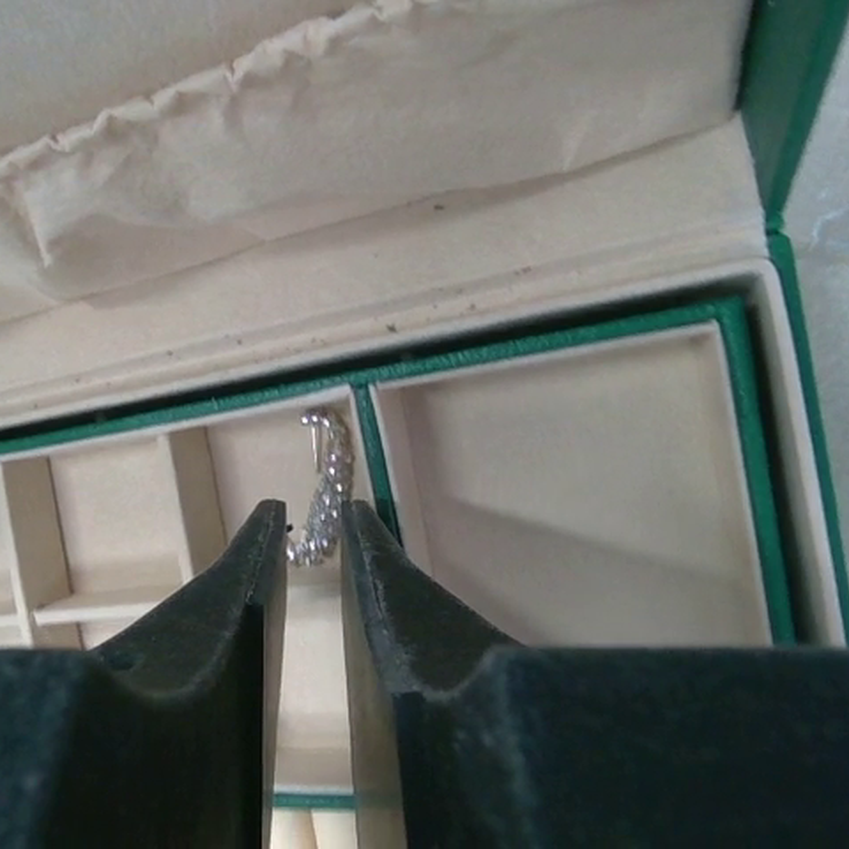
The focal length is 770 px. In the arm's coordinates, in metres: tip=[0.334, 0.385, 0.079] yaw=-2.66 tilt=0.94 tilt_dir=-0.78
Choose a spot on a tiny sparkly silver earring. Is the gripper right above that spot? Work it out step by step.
Tiny sparkly silver earring: at (308, 549)
Spot straight below the gripper: (404, 489)
Gap right in the picture ~ -0.009 m
Gap up in the picture ~ -0.010 m
Picture right, in the arm's axes = (cos(yaw), sin(yaw)) = (cos(-2.66), sin(-2.66)) = (-0.886, -0.463)
Picture up, in the arm's axes = (-sin(yaw), cos(yaw)) = (0.463, -0.886)
Move = gap right * picture right + gap up * picture up = -0.009 * (-0.886, -0.463) + (-0.010) * (0.463, -0.886) = (0.003, 0.013) m
Target = tip + move = (0.334, 0.385) + (0.003, 0.013) = (0.337, 0.398) m
Length of the move = sqrt(0.003**2 + 0.013**2) = 0.013 m
Lined up (within 0.02 m)? 0.013 < 0.02, so yes
